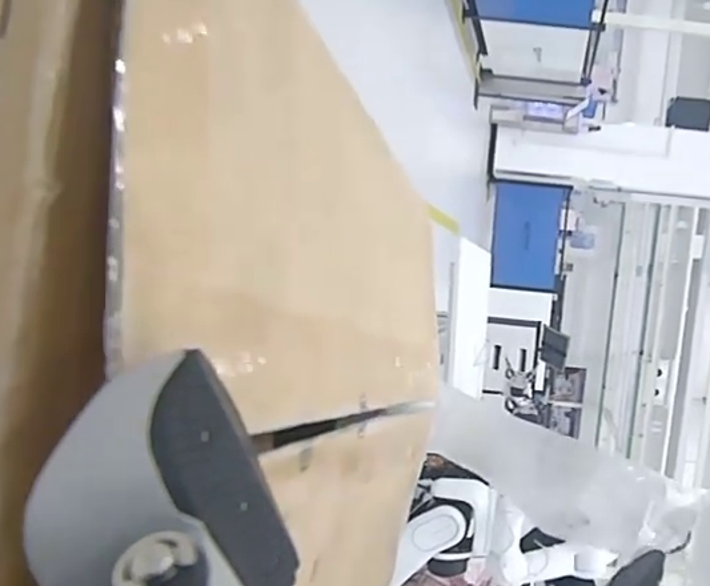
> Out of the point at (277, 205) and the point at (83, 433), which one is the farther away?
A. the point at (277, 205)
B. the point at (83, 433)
A. the point at (277, 205)
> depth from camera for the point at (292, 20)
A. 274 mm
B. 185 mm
B. 185 mm
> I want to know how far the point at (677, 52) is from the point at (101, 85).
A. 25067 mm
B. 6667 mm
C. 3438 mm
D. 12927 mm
B. 6667 mm
